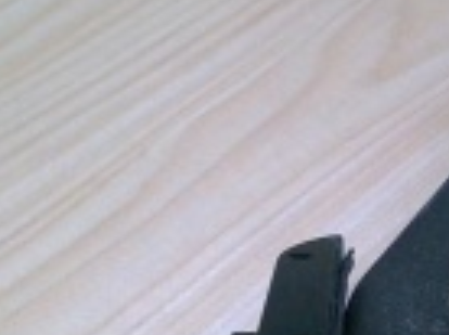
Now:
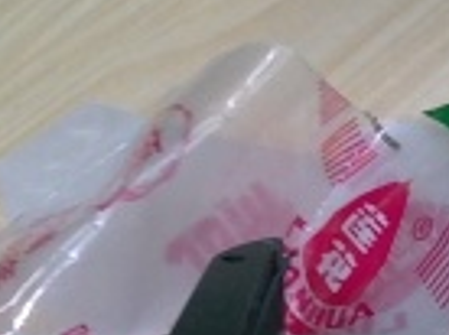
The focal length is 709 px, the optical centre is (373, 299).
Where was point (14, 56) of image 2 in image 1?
out of view
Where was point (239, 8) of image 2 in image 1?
out of view
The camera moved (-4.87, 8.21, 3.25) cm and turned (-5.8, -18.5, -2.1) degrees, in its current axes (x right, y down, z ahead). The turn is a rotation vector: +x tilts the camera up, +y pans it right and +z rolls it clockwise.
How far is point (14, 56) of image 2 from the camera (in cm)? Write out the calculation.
Match in image 1: out of view, so can't triangulate
Depth by eye ≈ 18.6 cm
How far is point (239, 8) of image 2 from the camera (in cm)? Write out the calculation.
Match in image 1: out of view, so can't triangulate
Depth by eye ≈ 17.5 cm
